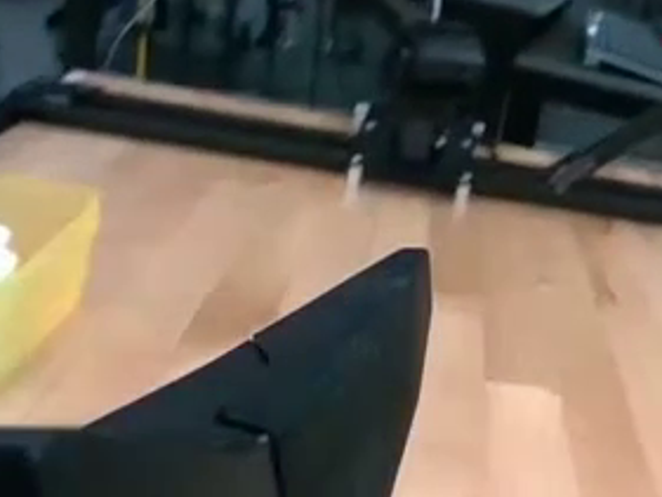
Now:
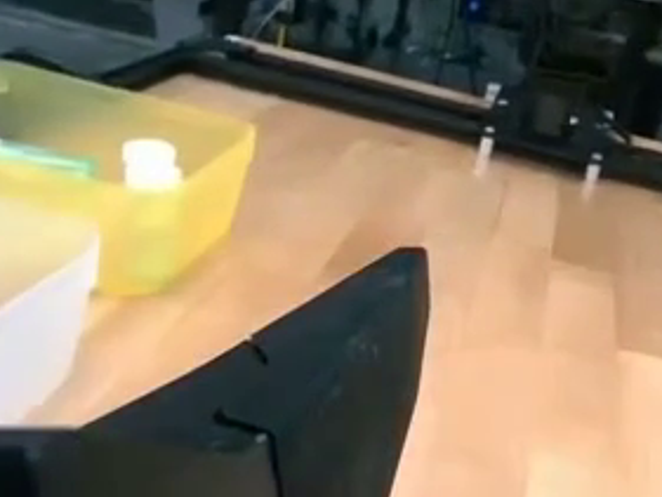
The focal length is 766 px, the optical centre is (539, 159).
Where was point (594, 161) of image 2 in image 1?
[464, 181]
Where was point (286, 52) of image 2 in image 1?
[139, 87]
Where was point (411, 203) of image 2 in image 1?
[279, 246]
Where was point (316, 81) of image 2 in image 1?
[172, 118]
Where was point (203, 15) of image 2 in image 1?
[51, 29]
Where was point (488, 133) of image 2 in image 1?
[357, 161]
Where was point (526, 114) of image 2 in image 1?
[394, 138]
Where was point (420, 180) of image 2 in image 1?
[286, 220]
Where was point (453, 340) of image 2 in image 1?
hidden
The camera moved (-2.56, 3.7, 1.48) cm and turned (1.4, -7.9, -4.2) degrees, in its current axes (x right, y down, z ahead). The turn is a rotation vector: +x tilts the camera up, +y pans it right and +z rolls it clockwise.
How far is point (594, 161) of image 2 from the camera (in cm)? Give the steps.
Match in image 1: (464, 181)
Lens distortion: small
Without the rotation = (464, 181) rotated by (-1.4, 7.9, 4.2) degrees = (568, 198)
Shift in y = 198 - 161 = 37 px
Pixels from centre = 198 - 159 = 39 px
Depth = (focal length * move down - pixels from centre * move ahead) / shift = (766 * 3.7 - 39 * 1.48) / 37 = (2834.2 - 57.72) / 37 = 2776.48 / 37 = 75.0 cm
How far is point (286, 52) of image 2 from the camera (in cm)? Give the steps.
Match in image 1: (139, 87)
Lens distortion: small
Without the rotation = (139, 87) rotated by (-1.4, 7.9, 4.2) degrees = (271, 86)
Shift in y = 86 - 52 = 34 px
Pixels from centre = 86 - 159 = -73 px
Depth = (focal length * move down - pixels from centre * move ahead) / shift = (766 * 3.7 - (-73) * 1.48) / 34 = (2834.2 - (-108.04)) / 34 = 2942.24 / 34 = 86.5 cm
